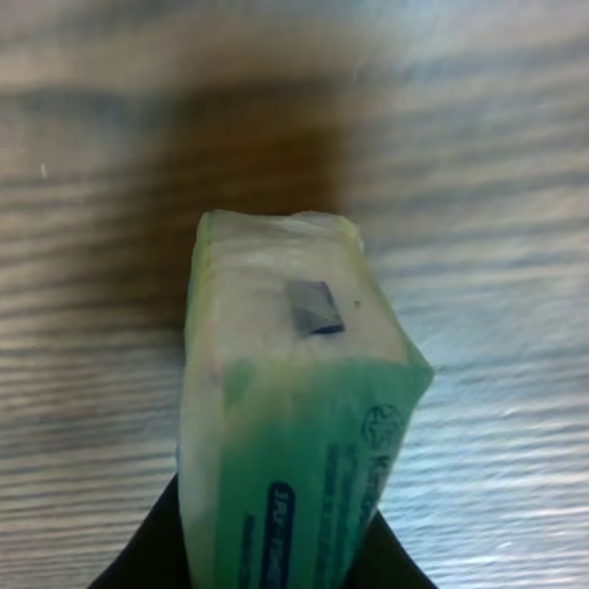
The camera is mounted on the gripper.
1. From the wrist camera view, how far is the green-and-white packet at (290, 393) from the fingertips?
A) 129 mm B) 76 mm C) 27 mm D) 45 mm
D
